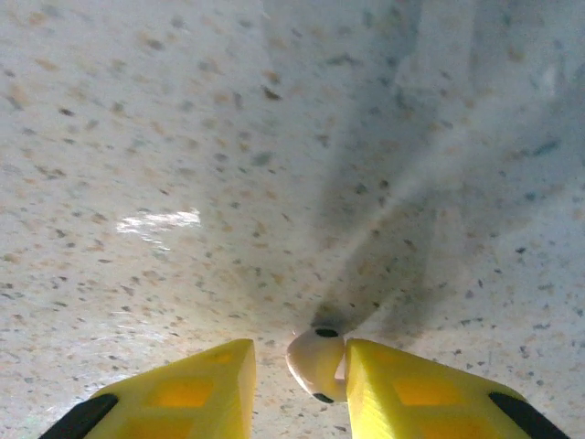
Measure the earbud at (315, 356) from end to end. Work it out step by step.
True span ≈ 1.9 cm
Edge pixels: (315, 327), (316, 398)
Span in the image = √((316 - 315)² + (398 - 327)²) = 71 px
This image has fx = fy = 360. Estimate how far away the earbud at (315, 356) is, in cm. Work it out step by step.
Depth = focal length · true span / span in the image = 360 · 1.9 / 71 = 9.6 cm
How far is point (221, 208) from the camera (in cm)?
7.8
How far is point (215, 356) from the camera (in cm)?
8.0
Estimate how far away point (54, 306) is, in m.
0.100
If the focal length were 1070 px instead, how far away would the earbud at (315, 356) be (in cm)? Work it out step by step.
Depth = focal length · true span / span in the image = 1070 · 1.9 / 71 = 28.6 cm
